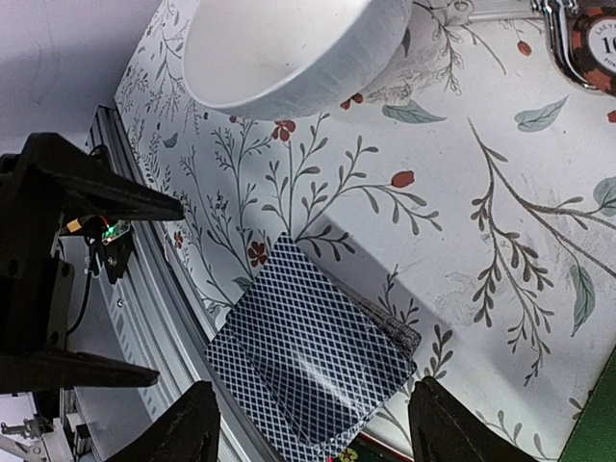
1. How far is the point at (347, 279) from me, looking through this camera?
155 millimeters.
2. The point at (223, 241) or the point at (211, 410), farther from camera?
The point at (223, 241).
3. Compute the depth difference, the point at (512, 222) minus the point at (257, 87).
Estimated -38 millimeters.
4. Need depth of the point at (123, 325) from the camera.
312 millimeters or so.
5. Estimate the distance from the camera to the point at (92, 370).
106 millimeters from the camera.
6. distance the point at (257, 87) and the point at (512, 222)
The distance is about 131 millimeters.
